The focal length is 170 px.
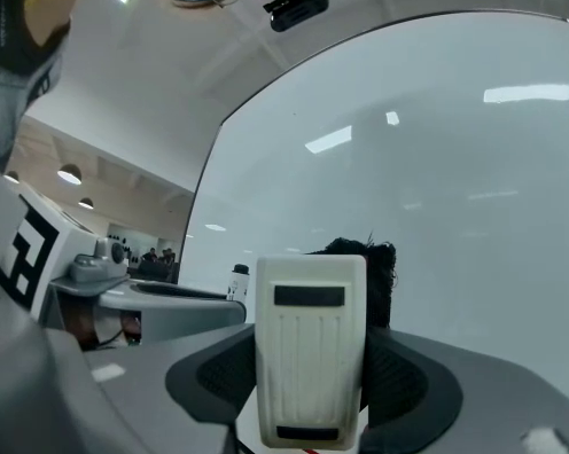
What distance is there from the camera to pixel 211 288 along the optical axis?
0.34 m

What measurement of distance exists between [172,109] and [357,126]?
142.94 inches

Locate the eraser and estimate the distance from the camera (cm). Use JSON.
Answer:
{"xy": [309, 347], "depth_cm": 6.4}

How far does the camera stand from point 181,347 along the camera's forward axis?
52 mm

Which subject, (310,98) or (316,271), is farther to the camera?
(310,98)

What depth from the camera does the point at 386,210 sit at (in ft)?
0.51

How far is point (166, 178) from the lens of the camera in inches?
121.94

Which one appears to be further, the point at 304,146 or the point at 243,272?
the point at 304,146

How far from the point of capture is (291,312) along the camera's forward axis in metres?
0.07

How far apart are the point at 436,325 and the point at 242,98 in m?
3.44

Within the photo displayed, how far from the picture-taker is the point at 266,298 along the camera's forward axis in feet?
0.24

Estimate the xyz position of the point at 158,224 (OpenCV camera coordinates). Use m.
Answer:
(-4.203, -0.157, 5.275)

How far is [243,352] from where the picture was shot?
64mm

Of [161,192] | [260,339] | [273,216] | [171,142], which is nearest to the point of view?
[260,339]

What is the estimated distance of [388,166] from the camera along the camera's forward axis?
167mm

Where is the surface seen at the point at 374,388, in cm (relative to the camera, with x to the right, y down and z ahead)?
(3.9, 7.4, 5.3)

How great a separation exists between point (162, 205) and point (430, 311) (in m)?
6.19

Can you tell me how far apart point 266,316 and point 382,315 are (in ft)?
0.23
